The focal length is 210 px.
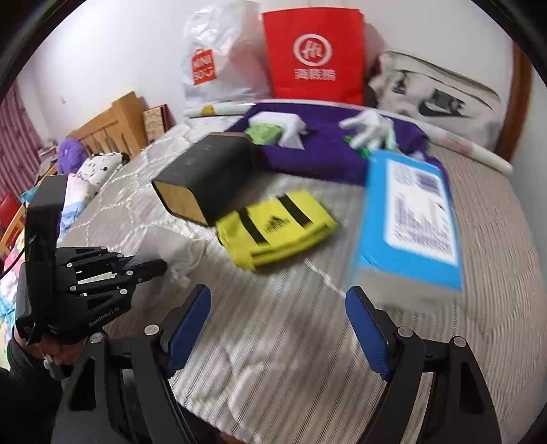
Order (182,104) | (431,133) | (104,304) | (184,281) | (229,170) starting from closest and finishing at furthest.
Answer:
(104,304) < (184,281) < (229,170) < (431,133) < (182,104)

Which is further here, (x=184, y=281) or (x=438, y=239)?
(x=184, y=281)

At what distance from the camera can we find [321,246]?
208mm

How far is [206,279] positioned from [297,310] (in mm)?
94

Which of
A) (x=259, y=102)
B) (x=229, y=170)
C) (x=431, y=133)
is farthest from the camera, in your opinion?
(x=259, y=102)

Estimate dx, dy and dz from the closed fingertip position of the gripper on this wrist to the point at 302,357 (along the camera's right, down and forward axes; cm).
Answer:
(1.8, 6.2, 1.6)

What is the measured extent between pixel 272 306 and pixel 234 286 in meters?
0.042

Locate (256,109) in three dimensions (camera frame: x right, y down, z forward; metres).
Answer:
(-0.046, -0.259, 0.389)

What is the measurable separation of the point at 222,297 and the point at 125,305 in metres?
0.091

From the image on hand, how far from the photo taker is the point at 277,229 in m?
0.205

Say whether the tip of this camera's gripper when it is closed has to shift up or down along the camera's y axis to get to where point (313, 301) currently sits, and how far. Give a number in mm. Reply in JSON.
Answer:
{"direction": "down", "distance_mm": 23}

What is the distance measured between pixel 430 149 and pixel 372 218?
0.326 metres

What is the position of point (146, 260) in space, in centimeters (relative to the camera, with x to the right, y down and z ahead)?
(-14.0, 2.9, 19.2)

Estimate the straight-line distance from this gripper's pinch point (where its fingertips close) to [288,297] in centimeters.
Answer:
5.4

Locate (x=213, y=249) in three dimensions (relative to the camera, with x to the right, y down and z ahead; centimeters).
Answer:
(-7.0, 1.8, 22.0)

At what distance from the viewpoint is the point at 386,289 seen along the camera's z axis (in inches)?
5.42

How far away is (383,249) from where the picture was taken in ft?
0.427

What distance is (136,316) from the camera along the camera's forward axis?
0.175 metres

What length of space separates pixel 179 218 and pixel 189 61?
0.481 metres

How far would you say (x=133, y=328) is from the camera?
16.6 centimetres

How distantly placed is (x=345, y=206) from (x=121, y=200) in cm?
38.0

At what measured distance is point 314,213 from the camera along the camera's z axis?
20.4 cm

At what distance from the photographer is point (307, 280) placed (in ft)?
0.612

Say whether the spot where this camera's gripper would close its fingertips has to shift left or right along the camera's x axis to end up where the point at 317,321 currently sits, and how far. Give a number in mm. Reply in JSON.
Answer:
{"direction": "right", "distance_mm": 31}

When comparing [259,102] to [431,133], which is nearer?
[431,133]

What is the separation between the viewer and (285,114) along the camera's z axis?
1.146 ft

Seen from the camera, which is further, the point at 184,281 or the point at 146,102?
the point at 146,102
